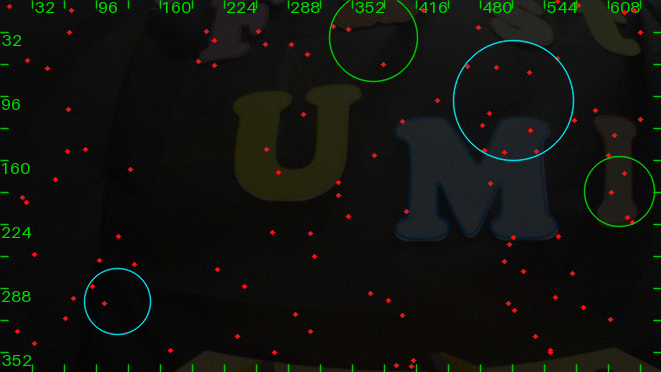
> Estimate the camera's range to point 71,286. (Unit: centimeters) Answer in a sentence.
Relative to the camera, point 71,286 sits at a depth of 78.1 centimeters.
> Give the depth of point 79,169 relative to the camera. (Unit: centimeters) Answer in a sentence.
Point 79,169 sits 90.8 centimeters from the camera.
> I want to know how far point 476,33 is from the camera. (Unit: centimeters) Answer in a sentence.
Point 476,33 is at a depth of 86.2 centimeters.
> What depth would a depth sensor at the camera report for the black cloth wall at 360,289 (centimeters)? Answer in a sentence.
The z-distance from the camera to the black cloth wall at 360,289 is 76.6 centimeters.
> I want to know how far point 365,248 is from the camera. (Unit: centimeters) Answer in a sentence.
Looking through the camera, point 365,248 is about 78.8 centimeters away.
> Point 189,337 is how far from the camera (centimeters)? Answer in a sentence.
Point 189,337 is at a depth of 81.8 centimeters.
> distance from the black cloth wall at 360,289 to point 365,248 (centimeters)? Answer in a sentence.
Measured in 3D, the distance from the black cloth wall at 360,289 to point 365,248 is 11.4 centimeters.
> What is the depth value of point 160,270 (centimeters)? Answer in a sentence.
In camera coordinates, point 160,270 has a depth of 87.4 centimeters.
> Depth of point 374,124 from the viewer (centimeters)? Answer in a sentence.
The camera sees point 374,124 at a depth of 86.3 centimeters.
